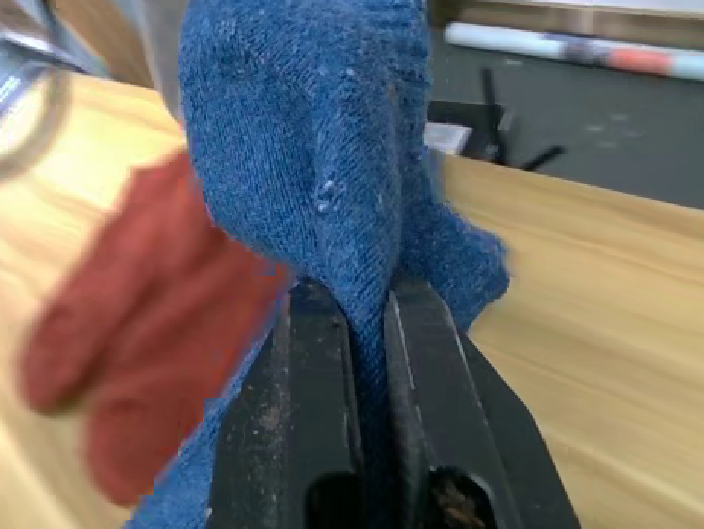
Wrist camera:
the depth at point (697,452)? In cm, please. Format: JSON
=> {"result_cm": 22.1}
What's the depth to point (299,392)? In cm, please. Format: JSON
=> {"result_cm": 6.7}
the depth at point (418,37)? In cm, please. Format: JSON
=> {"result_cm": 10.9}
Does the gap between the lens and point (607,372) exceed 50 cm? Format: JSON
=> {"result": false}
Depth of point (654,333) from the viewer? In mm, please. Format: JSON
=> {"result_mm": 246}
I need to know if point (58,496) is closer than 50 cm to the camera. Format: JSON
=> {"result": true}
